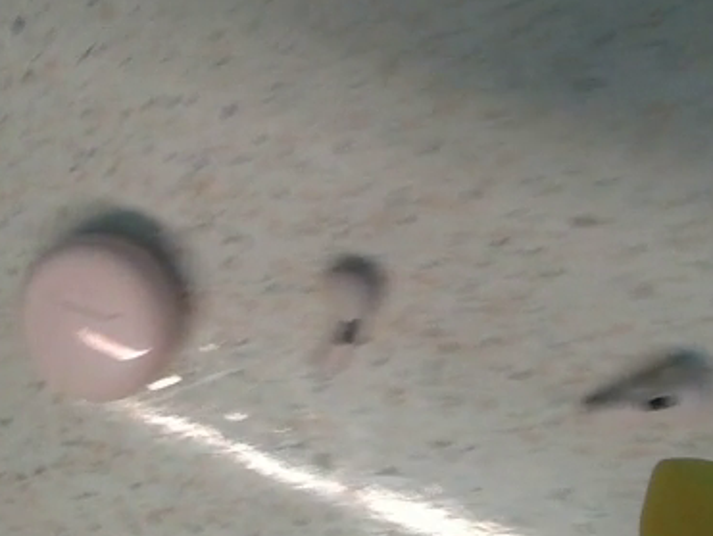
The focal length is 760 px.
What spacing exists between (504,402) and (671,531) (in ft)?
0.415

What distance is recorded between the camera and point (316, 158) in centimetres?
21.5

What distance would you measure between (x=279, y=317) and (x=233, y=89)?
2.70 inches

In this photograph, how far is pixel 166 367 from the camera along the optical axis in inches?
8.74

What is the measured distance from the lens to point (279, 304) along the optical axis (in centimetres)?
22.2

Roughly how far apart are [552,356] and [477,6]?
0.099m

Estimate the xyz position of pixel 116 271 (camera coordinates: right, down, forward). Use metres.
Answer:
(-0.070, 0.001, 0.214)

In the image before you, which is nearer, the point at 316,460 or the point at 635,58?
the point at 635,58

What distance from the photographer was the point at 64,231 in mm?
226

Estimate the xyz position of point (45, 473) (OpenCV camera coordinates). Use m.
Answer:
(-0.101, 0.066, 0.238)

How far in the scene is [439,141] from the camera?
21.1cm

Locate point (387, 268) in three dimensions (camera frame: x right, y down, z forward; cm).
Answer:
(0.8, 0.0, 21.8)

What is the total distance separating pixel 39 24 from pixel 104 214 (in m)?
0.062

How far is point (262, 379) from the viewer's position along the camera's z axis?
22.6cm

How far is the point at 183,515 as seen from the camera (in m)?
0.235

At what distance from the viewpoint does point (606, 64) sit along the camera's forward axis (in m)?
0.204

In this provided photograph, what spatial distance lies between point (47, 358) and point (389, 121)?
0.121 m

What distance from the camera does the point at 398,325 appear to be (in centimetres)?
22.0

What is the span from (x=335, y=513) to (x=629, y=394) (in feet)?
0.297
